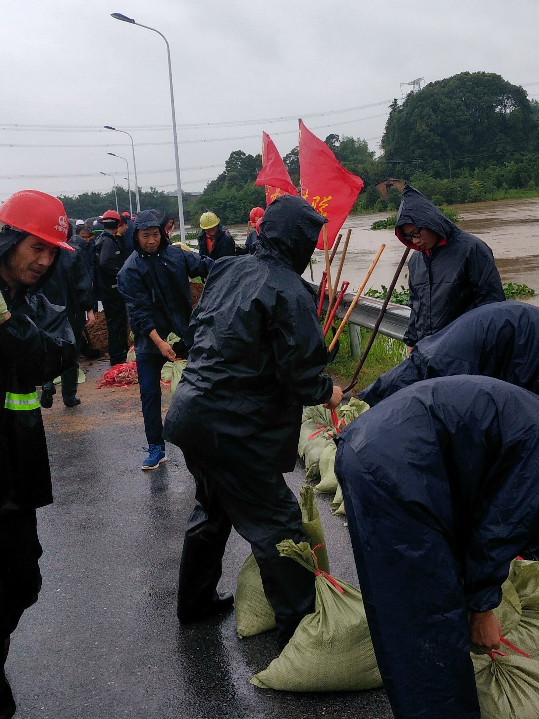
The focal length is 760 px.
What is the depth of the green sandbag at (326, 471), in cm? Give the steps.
Endpoints: (332, 440), (325, 493)
Physical span ~ 32.9 cm
Apparent span = sqrt((332 - 325)**2 + (493 - 440)**2) = 53 px
Depth = focal length * physical span / apparent span = 760 * 32.9 / 53 = 471.8 cm
